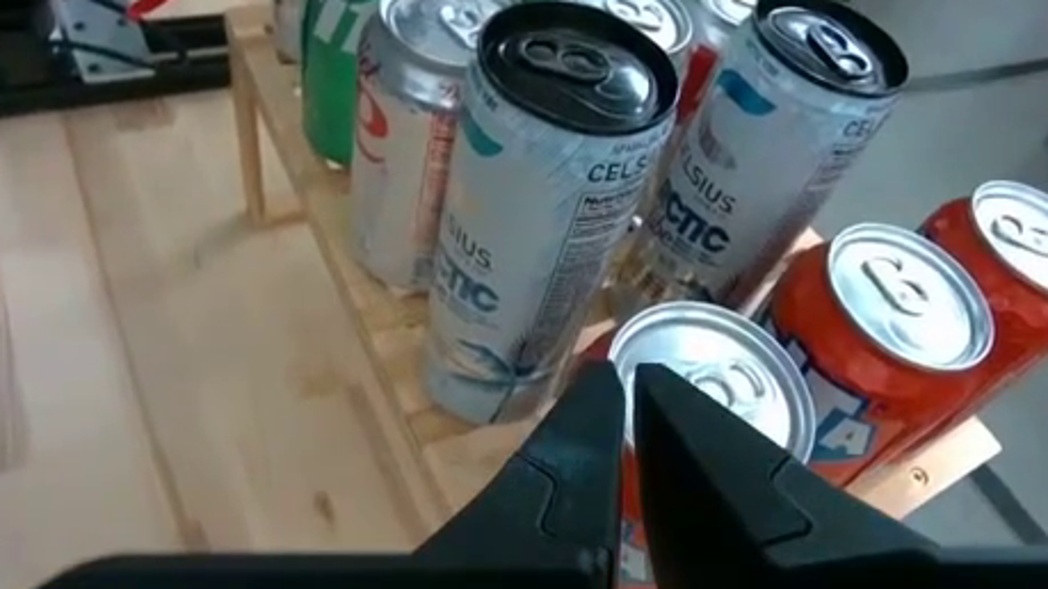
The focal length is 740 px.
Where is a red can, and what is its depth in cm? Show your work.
Pixel: (877, 316)
Edges: (808, 251), (929, 429)
Size in the image = √((929 - 808)² + (429 - 251)²) = 215 px
True size ≈ 6.4 cm
Distance from the camera = focal length × true size / size in the image = 740 × 6.4 / 215 = 22.0 cm
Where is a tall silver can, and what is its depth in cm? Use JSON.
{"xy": [434, 5], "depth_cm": 25.1}
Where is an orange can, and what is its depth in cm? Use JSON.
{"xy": [690, 336], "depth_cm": 18.8}
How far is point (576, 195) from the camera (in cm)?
19.1
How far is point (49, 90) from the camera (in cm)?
53.3
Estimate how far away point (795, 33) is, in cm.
23.4
